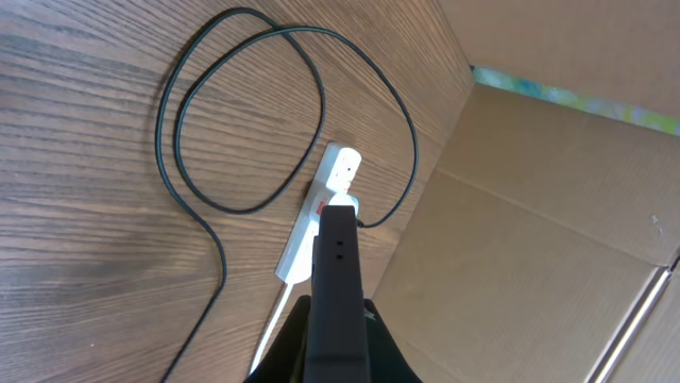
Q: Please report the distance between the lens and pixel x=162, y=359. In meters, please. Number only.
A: 0.394
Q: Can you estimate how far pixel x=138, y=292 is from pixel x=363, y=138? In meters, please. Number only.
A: 0.346
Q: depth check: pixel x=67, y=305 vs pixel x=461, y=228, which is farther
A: pixel x=461, y=228
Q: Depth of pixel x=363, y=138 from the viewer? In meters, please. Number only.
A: 0.521
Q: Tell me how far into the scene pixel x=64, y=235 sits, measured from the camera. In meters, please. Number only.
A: 0.260
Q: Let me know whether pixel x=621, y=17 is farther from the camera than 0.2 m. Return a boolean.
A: True
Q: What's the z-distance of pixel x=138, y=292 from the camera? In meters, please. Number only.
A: 0.332
